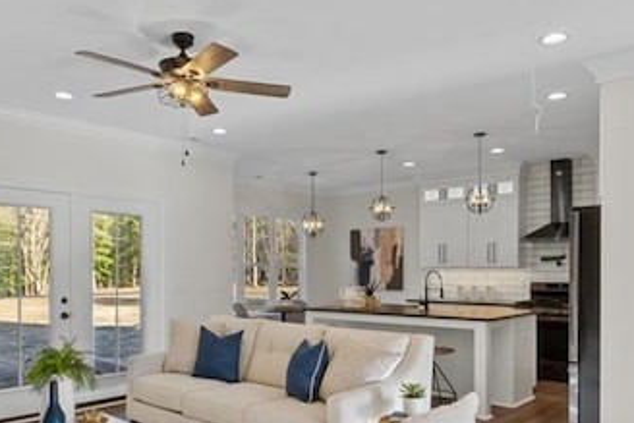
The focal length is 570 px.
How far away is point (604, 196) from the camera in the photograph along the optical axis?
412cm

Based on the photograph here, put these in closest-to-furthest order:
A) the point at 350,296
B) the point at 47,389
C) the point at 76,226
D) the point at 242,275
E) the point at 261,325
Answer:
the point at 47,389, the point at 261,325, the point at 76,226, the point at 350,296, the point at 242,275

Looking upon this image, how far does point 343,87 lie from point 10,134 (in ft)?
9.95

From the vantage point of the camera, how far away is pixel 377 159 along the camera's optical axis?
7714 mm

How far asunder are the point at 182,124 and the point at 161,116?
1.07ft

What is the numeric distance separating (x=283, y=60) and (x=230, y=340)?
2142 millimetres

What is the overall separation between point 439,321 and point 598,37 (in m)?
2.76

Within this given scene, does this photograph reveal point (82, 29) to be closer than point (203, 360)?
Yes

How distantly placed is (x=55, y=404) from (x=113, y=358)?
2897mm

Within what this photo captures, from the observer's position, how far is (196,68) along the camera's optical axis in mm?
3325

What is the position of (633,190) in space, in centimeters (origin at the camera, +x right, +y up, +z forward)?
(210, 12, 399)

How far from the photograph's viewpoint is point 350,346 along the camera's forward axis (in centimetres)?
384

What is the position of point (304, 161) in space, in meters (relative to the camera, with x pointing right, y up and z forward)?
(-0.18, 0.64, 7.78)

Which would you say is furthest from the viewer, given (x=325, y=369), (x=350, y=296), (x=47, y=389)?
(x=350, y=296)

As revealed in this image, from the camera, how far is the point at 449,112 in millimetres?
5539

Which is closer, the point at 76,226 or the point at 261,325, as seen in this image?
the point at 261,325

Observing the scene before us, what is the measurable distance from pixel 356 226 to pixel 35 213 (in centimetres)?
597

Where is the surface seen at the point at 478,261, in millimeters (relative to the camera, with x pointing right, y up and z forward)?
(2330, -761, 8438)

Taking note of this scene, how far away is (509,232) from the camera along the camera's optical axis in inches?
321

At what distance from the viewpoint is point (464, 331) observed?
230 inches

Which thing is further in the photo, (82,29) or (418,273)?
(418,273)

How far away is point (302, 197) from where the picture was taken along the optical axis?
33.9 ft

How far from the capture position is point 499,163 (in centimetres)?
790
